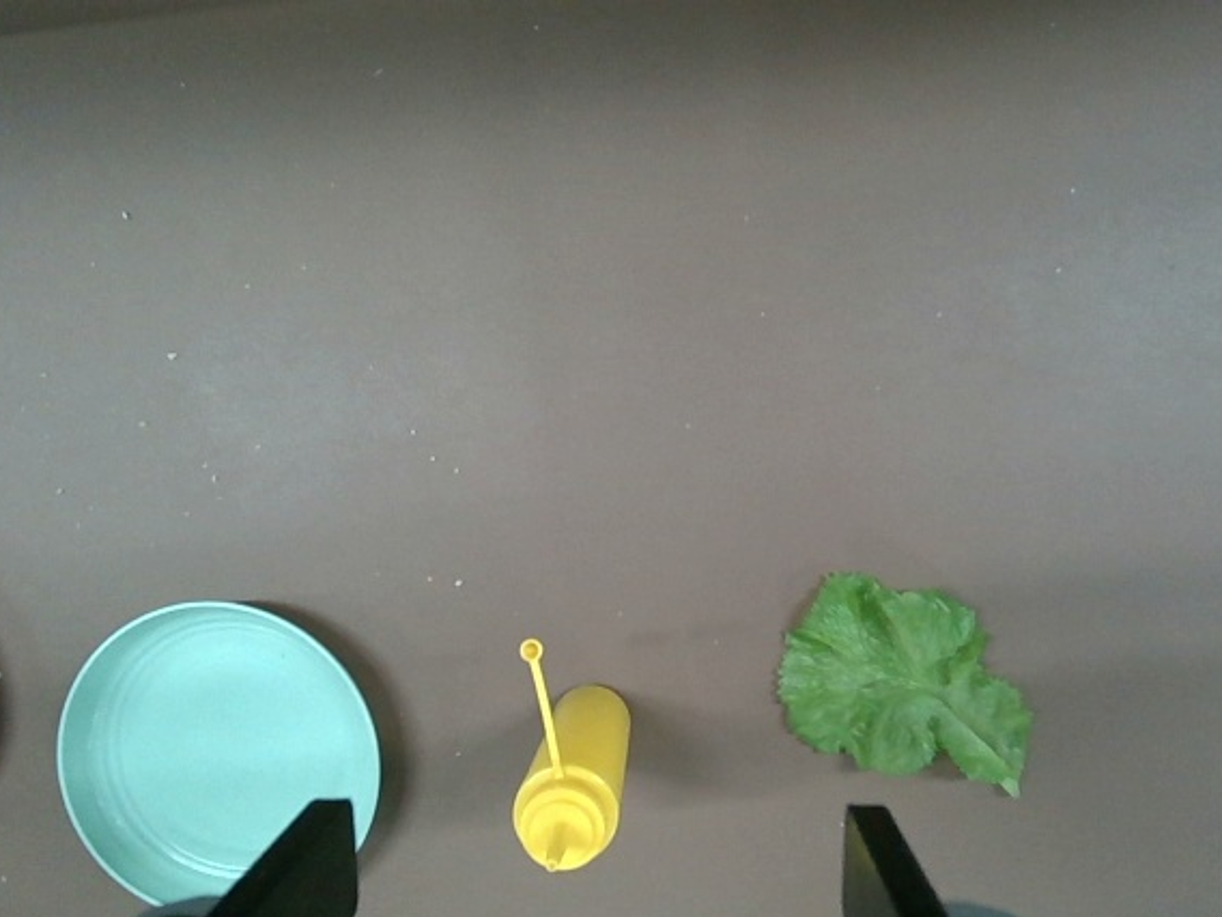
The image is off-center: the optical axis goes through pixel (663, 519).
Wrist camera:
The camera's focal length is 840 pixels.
Suppose the camera sits at the origin with axes x right, y down, z forward. Where, in cm, is the yellow squeeze bottle?
(-4.1, 12.0, 36.2)

How many cm is the lettuce from the camera along each axis? The axes are x right, y down, z forward; give signed x, y, z.
(13.1, 9.7, 49.3)

